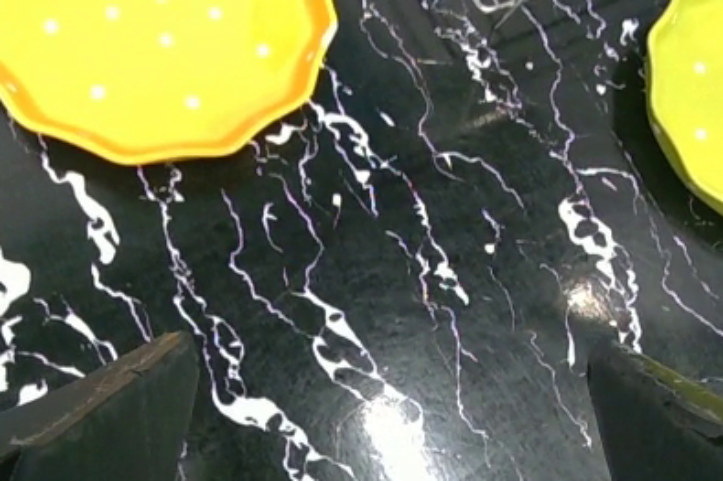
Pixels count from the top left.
Q1. Relative to my fingertips, how far to the side is the plate located at (145, 8)? Roughly is fine. Reply in plain English.
A1. That's 0.14 meters to the left.

Q2. How much more must the gripper move forward for its fingers to be level with the plate located at (145, 8)? Roughly is fine. Reply in plain English.
A2. Approx. 0.28 meters.

